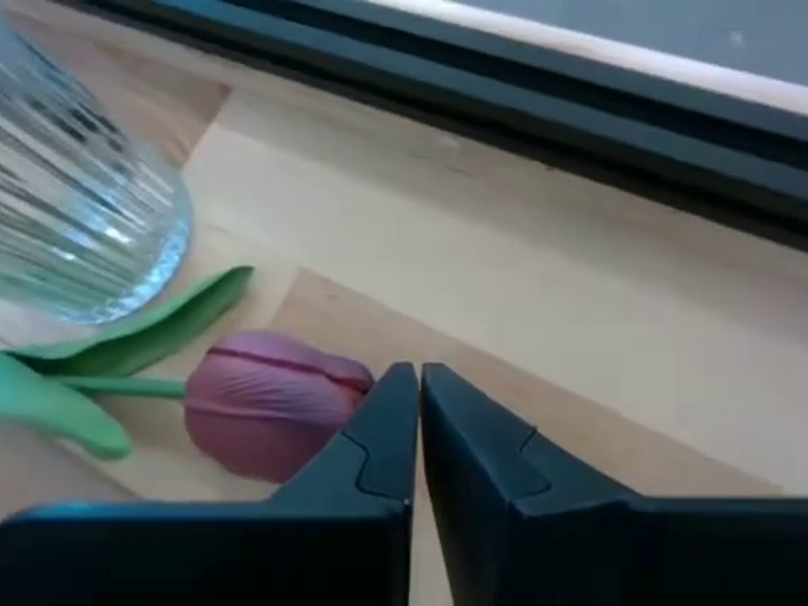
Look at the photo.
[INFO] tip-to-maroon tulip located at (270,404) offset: left 33 mm; down 8 mm; forward 8 mm
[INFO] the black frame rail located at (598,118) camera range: 127 mm
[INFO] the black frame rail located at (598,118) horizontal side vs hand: right
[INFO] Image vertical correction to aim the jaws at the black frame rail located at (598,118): up
